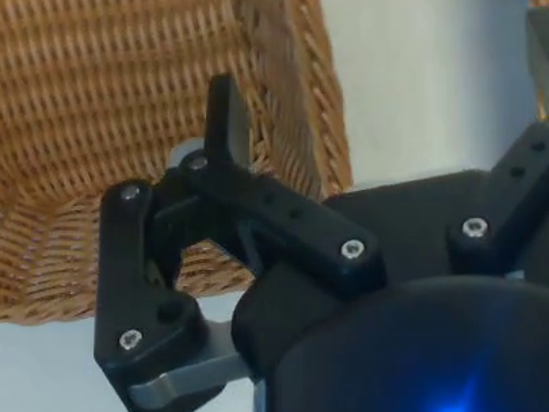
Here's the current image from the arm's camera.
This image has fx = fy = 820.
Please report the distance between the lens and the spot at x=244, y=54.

14.9 in

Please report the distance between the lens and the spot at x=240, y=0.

14.2 in

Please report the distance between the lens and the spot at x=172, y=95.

15.4 in

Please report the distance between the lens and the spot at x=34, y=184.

16.6 in

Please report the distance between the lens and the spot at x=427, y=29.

15.3 in

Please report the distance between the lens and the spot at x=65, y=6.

14.2 in

